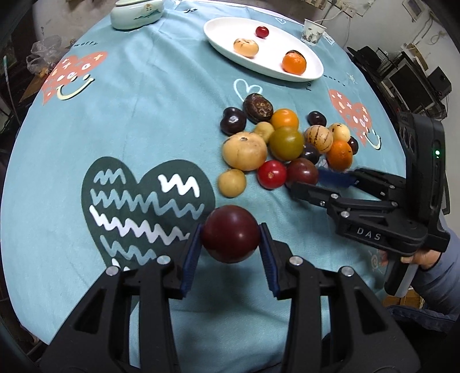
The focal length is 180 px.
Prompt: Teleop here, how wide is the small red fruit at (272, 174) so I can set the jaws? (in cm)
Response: 3.2 centimeters

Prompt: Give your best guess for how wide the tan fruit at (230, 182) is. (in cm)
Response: 2.8 centimeters

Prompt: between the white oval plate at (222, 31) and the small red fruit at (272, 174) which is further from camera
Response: the white oval plate

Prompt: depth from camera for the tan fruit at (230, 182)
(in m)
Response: 0.162 meters

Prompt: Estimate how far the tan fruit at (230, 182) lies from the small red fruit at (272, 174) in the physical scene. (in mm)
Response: 43 millimeters

